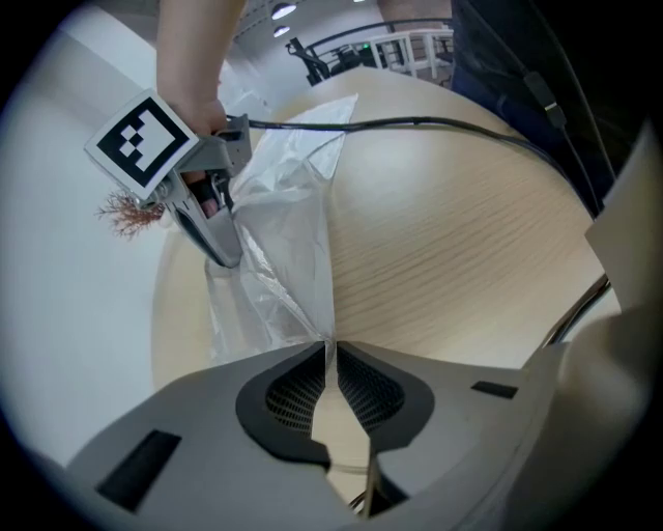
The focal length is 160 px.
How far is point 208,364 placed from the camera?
19.6 centimetres

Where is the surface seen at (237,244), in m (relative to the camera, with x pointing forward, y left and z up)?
(0.167, 0.106, 0.021)

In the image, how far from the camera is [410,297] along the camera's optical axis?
10.5 centimetres

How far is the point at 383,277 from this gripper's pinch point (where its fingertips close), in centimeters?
5.5

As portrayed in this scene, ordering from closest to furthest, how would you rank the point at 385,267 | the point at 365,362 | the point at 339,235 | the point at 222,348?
the point at 365,362, the point at 385,267, the point at 339,235, the point at 222,348

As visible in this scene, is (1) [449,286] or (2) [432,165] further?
(2) [432,165]

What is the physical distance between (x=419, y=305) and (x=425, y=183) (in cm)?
11.1

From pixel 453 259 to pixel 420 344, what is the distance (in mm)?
66

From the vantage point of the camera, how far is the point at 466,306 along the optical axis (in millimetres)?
85

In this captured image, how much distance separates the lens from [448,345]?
8.3cm

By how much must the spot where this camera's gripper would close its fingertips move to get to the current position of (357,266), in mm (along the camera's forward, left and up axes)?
(21, -17, 51)

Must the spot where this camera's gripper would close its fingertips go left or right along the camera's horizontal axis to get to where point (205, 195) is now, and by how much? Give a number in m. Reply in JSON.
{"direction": "left", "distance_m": 0.129}

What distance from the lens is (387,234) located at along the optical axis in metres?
0.127

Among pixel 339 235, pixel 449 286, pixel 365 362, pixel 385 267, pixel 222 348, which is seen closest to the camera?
pixel 365 362

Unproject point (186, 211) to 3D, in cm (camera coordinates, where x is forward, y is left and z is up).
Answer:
(11.6, 13.6, 5.0)

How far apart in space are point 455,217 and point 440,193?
1.05 inches

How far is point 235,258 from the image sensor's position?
16.8 cm

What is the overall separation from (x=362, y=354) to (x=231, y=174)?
184 millimetres

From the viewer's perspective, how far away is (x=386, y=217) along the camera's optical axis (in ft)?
0.433

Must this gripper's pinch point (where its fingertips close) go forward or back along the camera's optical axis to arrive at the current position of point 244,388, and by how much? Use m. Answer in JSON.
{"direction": "back", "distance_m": 0.062}

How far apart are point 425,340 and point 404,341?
14mm

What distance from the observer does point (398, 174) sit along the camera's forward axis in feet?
0.457

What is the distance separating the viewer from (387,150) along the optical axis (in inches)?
6.05

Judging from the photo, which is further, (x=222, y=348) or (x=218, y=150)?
(x=222, y=348)

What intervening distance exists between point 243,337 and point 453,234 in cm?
22.3

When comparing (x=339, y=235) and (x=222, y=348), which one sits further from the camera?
(x=222, y=348)

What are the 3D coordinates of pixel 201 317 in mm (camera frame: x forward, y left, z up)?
(241, 242, -105)
